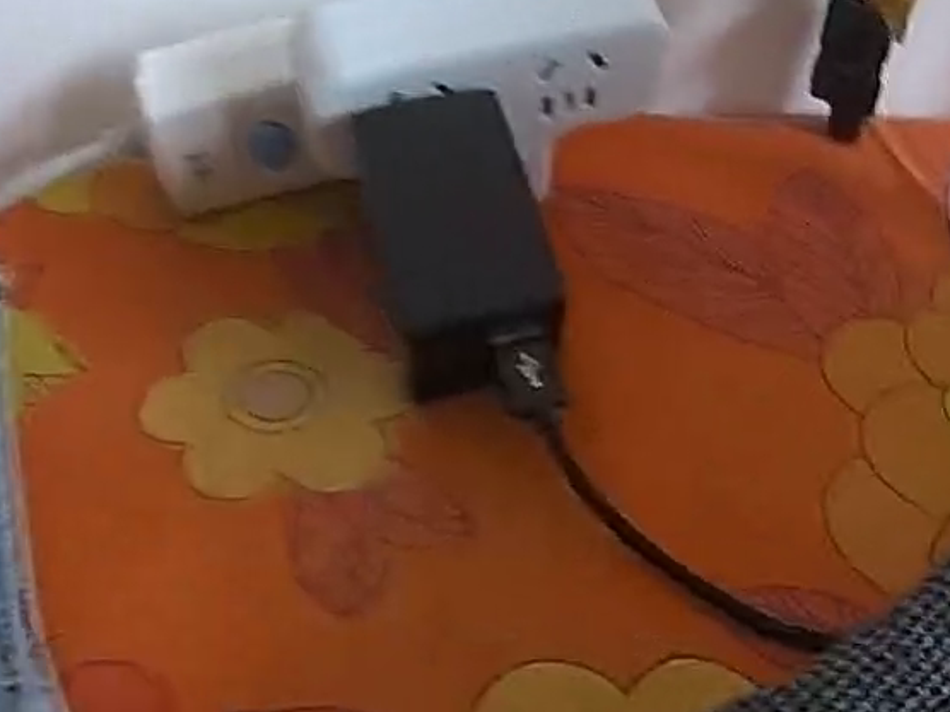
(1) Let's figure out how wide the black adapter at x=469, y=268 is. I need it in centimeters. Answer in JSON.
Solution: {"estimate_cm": 3.7}
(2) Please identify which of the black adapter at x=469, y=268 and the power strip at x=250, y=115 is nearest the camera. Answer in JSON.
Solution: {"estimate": "black adapter"}
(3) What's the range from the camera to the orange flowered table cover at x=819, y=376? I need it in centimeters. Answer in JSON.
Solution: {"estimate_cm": 25.7}
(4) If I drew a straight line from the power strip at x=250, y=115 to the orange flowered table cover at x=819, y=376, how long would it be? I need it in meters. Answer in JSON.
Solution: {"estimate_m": 0.166}
